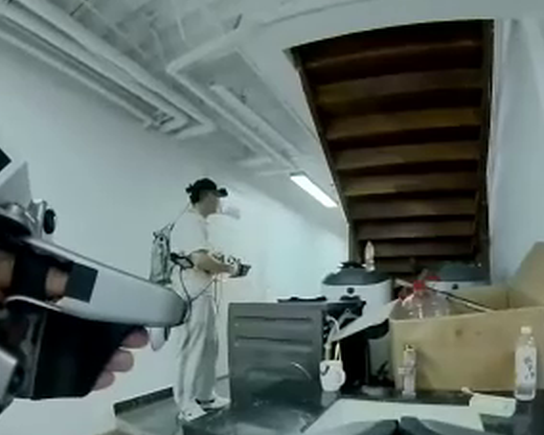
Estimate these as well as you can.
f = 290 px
Looking at the spot at pixel (301, 123) and the soap seen at (491, 403), the camera sits closer to the soap seen at (491, 403).
The bottle seen at (523, 361) is at a depth of 0.53 metres.
In this photo, of the spot at pixel (424, 305) and the spot at pixel (196, 83), the one closer to the camera is the spot at pixel (424, 305).
